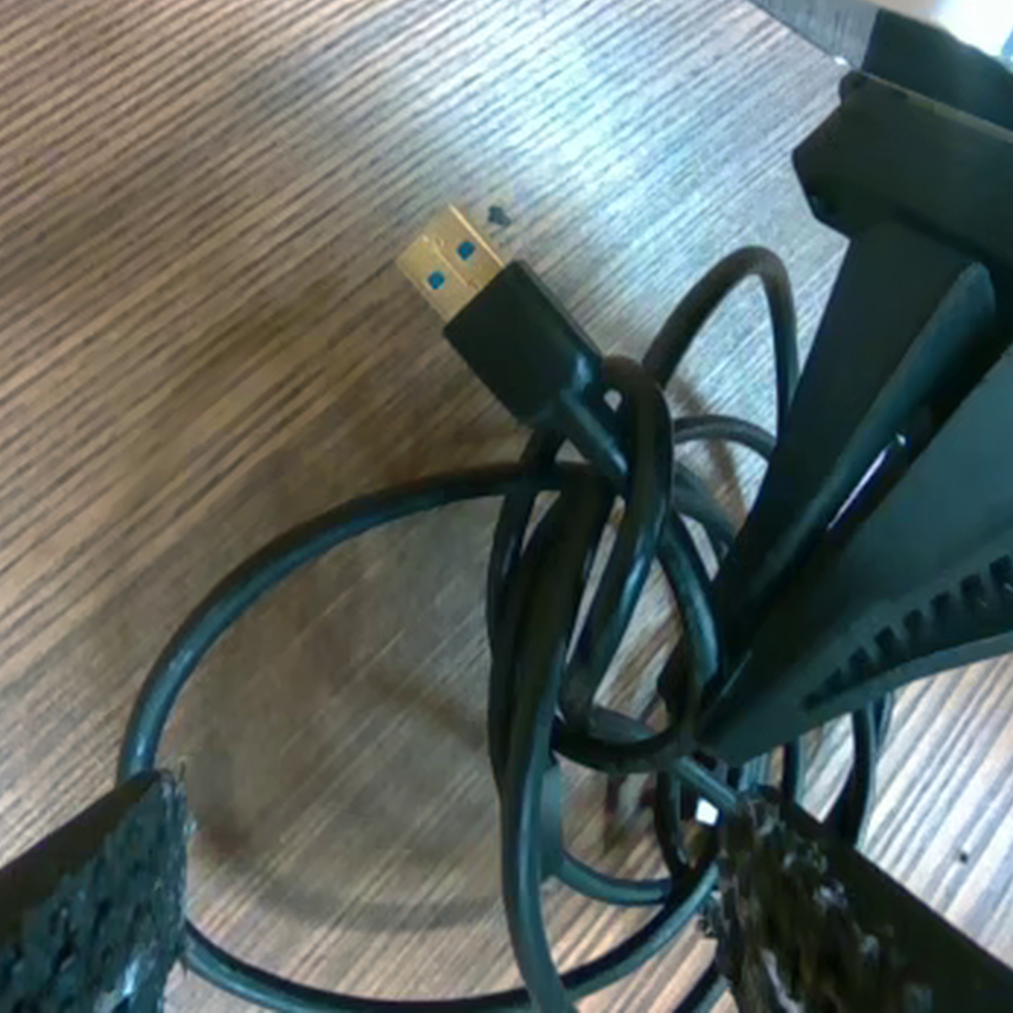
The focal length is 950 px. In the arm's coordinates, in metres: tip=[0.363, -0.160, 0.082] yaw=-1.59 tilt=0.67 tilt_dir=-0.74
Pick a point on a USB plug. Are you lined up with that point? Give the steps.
USB plug: at (477, 278)
Going straight down, the gripper lands at: (230, 675)
Offset right in the image: about 0.019 m
Offset up in the image: about 0.064 m
Image right, in the arm's axes = (cos(yaw), sin(yaw)) = (cos(-1.59), sin(-1.59)) = (-0.019, -1.000)
Image up, in the arm's axes = (-sin(yaw), cos(yaw)) = (1.000, -0.019)
Move = offset right * image right + offset up * image up = 0.019 * (-0.019, -1.000) + 0.064 * (1.000, -0.019) = (0.064, -0.020) m
Target = tip + move = (0.363, -0.160) + (0.064, -0.020) = (0.427, -0.180) m
Distance to move = sqrt(0.064^2 + (-0.020)^2) = 0.067 m
Lined up (within 0.02 m)? 0.067 >= 0.02, so no
